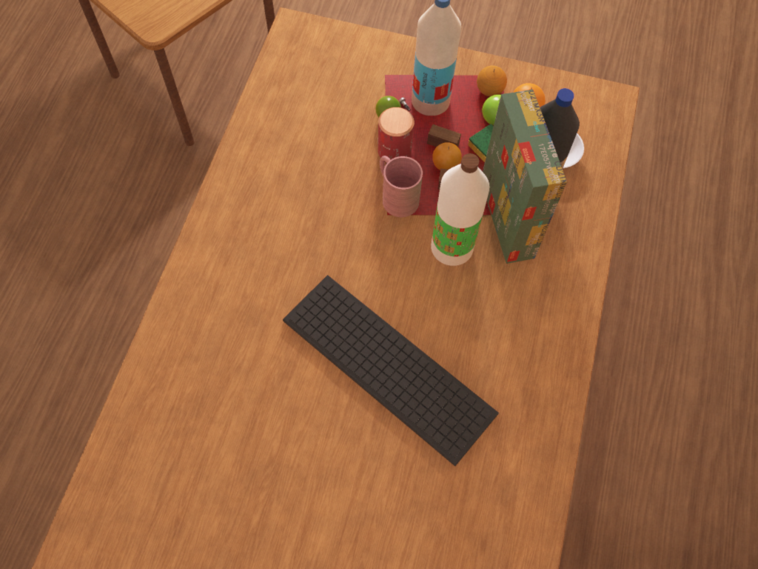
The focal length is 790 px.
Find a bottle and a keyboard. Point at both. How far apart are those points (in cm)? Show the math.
Bottle: at (460, 212), depth ≈ 143.2 cm
Keyboard: at (391, 369), depth ≈ 150.5 cm
Gap across the image ≈ 31.6 cm
Depth gap = 150.5 − 143.2 = 7.3 cm
Distance = √(gap across the image² + depth gap²) = √(31.6² + 7.3²) = 32.4 cm
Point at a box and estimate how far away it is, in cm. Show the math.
Pixel: (522, 175)
Opposite edges: (499, 102), (541, 240)
Size in the image = √((541 − 499)² + (240 − 102)²) = 144 px
Real size ≈ 27.7 cm
Distance = focal length × real size ÷ size in the image = 790 × 27.7 ÷ 144 = 152.0 cm
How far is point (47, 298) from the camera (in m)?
2.262
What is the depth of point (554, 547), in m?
1.387
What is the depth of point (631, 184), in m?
2.462
